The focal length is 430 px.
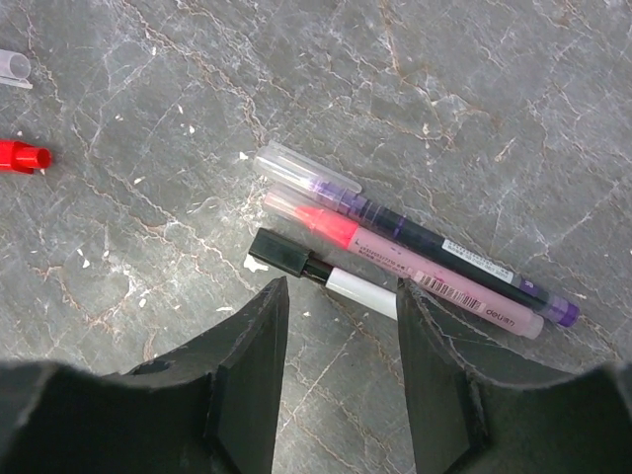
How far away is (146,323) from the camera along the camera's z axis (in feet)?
0.621

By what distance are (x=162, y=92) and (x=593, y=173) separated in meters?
0.187

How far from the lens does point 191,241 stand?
188 millimetres

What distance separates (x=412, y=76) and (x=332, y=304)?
10.2cm

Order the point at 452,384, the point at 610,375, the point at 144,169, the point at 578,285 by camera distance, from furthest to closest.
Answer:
the point at 144,169 → the point at 578,285 → the point at 452,384 → the point at 610,375

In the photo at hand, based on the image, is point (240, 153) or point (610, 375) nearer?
point (610, 375)

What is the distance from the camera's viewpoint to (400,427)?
0.171m

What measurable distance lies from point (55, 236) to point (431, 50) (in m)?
0.183

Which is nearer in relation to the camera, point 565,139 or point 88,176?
point 565,139

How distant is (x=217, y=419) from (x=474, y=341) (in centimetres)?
5.4

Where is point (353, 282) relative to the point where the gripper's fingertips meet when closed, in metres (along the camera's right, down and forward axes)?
(0.005, 0.001, 0.018)

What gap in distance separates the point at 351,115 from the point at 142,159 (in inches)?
3.69

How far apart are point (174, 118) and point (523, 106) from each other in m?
0.150

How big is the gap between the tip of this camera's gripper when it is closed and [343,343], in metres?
0.038

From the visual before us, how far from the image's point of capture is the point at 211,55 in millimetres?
192

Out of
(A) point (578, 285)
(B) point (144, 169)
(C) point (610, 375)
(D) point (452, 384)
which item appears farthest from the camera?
(B) point (144, 169)

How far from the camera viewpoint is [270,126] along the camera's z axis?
0.609 ft

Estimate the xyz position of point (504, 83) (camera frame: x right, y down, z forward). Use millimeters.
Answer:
(79, -64, 172)

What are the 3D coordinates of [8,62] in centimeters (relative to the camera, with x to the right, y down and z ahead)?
(-13.4, -7.6, 19.7)

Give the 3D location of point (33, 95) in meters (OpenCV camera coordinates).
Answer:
(-0.128, -0.065, 0.203)

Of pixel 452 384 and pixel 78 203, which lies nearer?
pixel 452 384

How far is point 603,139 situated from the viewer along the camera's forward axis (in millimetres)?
165

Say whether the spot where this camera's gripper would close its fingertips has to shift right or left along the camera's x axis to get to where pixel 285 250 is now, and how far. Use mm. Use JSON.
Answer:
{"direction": "left", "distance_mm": 21}

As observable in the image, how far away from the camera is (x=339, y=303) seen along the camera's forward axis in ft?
0.581

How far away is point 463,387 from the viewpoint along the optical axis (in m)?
0.059

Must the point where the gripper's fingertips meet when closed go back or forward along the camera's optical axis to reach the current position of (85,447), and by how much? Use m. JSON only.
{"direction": "back", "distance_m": 0.111}

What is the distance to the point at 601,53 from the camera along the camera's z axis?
0.167m
